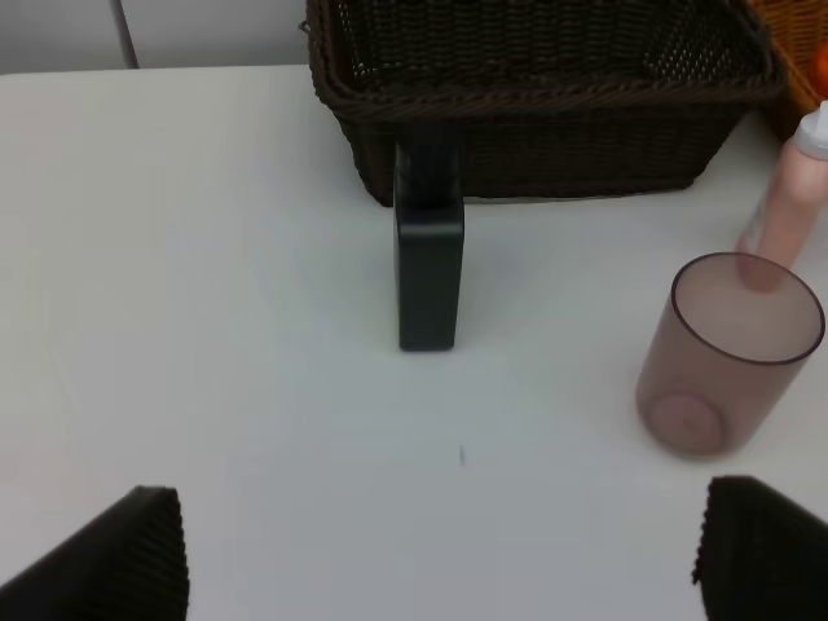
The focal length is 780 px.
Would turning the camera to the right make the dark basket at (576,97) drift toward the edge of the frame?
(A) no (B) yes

A

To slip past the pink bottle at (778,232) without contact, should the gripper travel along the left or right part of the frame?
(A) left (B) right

A

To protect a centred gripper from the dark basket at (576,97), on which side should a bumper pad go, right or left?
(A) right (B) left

A

